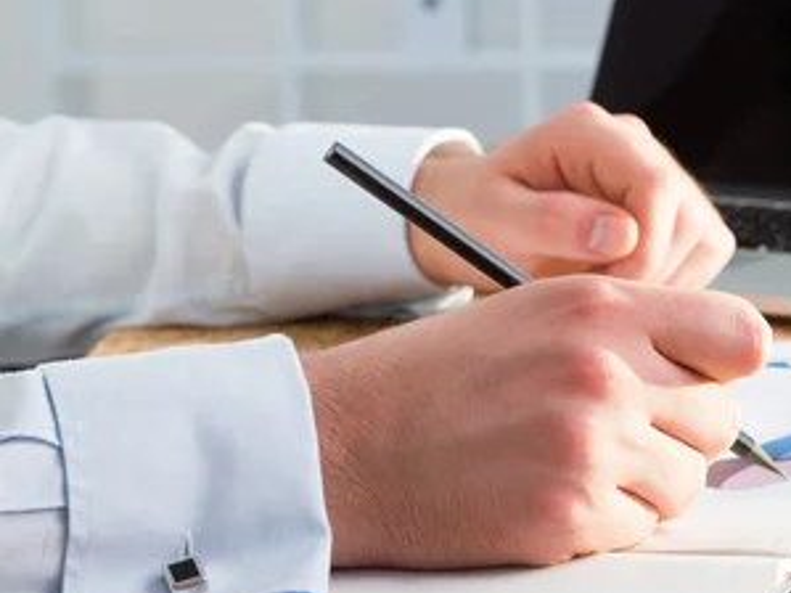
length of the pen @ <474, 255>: 0.177m
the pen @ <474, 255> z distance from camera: 1.167m
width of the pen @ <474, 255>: 0.007m
